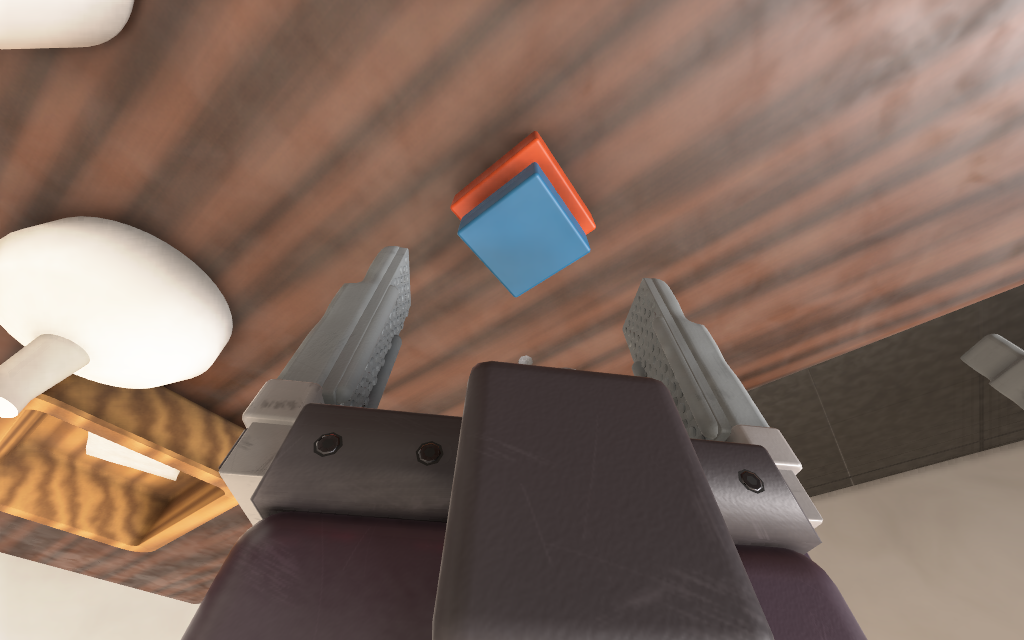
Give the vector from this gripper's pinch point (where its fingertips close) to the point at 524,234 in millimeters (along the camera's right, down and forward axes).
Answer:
(2, -32, 36)

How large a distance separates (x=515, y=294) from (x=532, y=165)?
0.07m

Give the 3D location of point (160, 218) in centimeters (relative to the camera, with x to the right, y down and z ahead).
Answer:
(-23.6, -6.8, 24.9)

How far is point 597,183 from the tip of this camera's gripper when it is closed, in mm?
114

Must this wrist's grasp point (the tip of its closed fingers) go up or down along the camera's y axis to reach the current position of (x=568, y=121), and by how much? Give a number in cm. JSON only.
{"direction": "up", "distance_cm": 10.0}

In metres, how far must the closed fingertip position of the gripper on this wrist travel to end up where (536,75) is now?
0.12

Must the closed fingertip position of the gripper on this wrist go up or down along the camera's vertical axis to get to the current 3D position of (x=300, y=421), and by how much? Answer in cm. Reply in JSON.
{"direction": "down", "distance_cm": 3.1}

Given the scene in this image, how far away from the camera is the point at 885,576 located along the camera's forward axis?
160.6cm

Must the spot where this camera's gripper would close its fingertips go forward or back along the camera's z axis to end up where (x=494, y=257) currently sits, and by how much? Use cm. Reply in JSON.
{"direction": "forward", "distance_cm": 4.4}

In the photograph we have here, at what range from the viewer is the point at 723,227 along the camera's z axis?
24.7 cm

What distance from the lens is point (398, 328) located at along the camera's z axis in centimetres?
14.2

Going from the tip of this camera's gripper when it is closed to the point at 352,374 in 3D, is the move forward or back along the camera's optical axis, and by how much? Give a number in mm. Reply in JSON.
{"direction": "back", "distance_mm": 65}

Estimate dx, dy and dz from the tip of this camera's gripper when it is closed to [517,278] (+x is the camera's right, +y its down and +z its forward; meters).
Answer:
(-0.002, -0.011, 0.052)

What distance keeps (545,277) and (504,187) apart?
5.3cm

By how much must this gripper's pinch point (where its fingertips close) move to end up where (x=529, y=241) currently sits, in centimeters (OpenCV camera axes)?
(0.4, -2.9, 3.8)

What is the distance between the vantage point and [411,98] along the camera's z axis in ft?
0.67

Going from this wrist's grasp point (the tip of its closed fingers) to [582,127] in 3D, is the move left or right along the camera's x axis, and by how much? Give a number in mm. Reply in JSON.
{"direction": "right", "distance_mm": 36}

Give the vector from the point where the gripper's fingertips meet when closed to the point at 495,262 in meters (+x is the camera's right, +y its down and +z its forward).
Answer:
(-0.014, -0.019, 0.046)

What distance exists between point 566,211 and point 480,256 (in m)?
0.05

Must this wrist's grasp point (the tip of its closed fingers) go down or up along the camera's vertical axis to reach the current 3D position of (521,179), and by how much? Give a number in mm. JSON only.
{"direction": "up", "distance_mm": 57}
